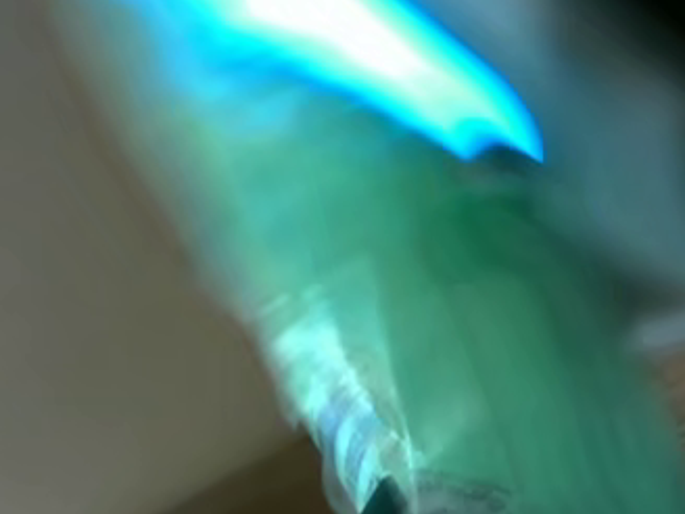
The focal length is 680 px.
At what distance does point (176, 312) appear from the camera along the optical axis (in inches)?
14.73

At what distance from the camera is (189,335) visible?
39.8 cm

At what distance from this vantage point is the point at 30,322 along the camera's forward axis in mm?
325

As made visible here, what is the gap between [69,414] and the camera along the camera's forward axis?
410mm

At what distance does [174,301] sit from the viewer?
0.363 meters

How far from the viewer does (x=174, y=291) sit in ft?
1.167

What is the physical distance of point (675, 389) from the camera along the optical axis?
0.196m
